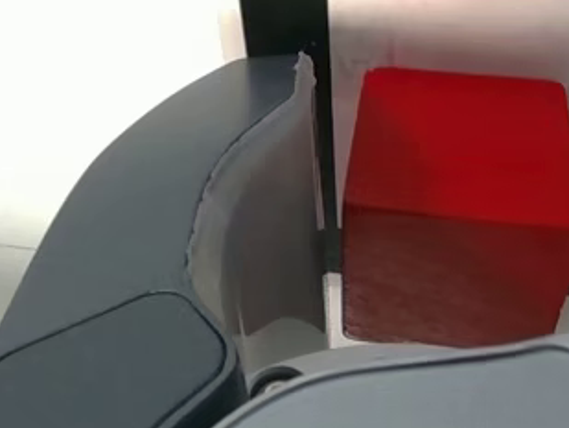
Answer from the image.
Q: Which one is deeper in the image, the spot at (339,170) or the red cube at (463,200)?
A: the spot at (339,170)
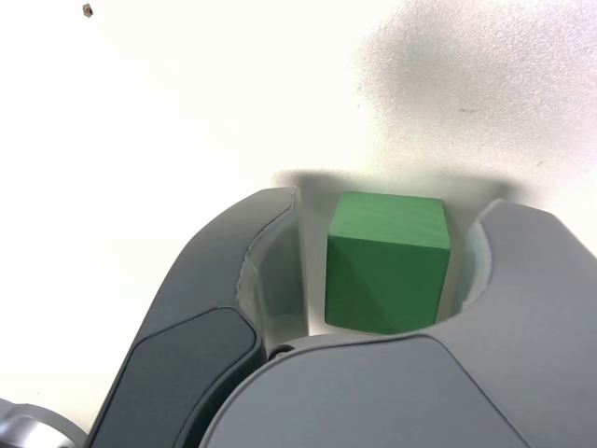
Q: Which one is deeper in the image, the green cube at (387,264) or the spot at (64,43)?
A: the spot at (64,43)
